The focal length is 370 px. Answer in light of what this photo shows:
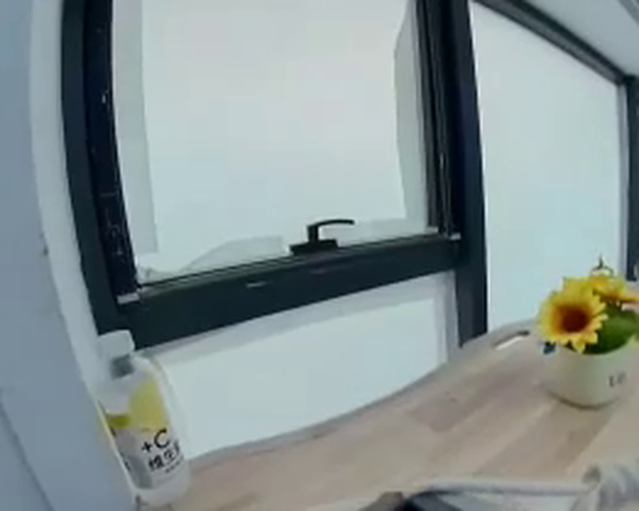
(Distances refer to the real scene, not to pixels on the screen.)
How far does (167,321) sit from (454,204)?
2.571 feet

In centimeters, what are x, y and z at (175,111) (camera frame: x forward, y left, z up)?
(72.3, 29.0, 28.7)

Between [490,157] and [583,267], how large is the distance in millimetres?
931

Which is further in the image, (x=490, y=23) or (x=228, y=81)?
(x=490, y=23)

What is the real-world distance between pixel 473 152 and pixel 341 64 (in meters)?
0.428

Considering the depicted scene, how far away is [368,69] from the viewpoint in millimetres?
919

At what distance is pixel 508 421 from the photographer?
41.0 centimetres

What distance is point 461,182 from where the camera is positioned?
3.177ft

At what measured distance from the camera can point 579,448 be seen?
316 mm

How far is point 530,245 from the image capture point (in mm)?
1273

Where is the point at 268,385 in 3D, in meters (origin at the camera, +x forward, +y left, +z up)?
(0.809, 0.122, -0.290)

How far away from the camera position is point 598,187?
5.238 feet

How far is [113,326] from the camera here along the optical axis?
588 millimetres

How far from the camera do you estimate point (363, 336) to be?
92.8 cm

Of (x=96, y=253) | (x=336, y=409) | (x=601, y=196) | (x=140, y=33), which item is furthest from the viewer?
(x=601, y=196)

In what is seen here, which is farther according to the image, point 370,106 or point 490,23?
point 490,23

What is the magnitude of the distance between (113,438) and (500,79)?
1412mm

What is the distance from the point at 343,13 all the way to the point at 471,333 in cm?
96.1

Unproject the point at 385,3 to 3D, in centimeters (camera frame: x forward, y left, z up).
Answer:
(92.4, -15.4, 69.9)

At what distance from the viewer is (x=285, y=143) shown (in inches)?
32.90

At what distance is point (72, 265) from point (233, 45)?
54.4cm

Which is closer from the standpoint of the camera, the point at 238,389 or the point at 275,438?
the point at 275,438

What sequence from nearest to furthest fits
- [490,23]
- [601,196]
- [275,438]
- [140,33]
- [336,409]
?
[275,438], [140,33], [336,409], [490,23], [601,196]
